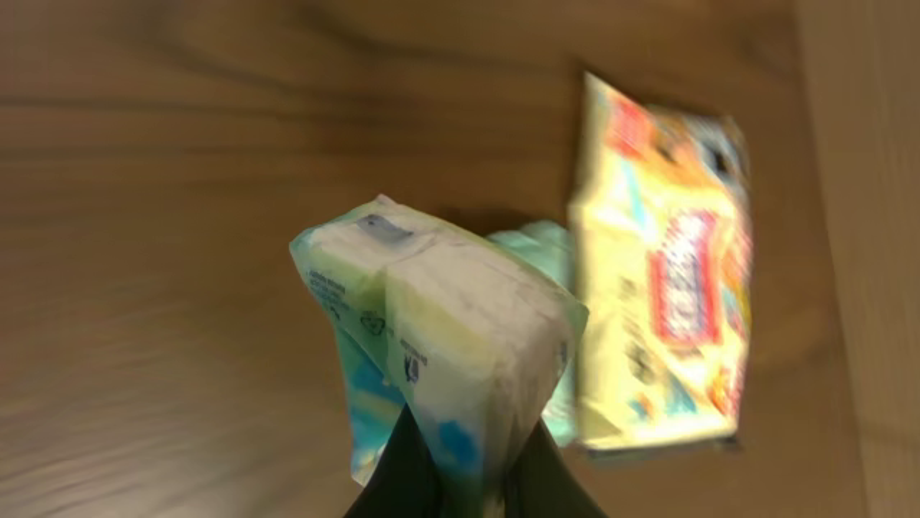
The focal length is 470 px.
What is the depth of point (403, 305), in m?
0.081
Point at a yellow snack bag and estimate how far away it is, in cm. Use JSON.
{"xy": [659, 206], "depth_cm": 26.0}
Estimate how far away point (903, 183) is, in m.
0.342
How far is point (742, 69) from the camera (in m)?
0.353
